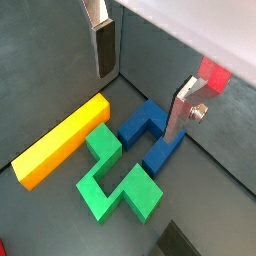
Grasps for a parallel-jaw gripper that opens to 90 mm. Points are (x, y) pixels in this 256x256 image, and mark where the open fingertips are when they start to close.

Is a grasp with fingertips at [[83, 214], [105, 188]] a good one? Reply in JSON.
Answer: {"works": true}

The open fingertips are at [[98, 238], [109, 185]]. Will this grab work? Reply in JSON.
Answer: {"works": true}

